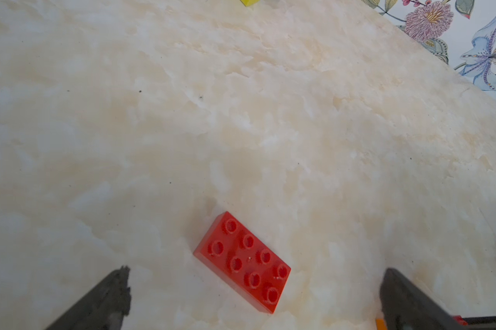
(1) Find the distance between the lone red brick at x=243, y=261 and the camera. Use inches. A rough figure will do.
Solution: Approximately 7 in
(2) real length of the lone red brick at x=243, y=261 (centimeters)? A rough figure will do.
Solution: Approximately 6 cm
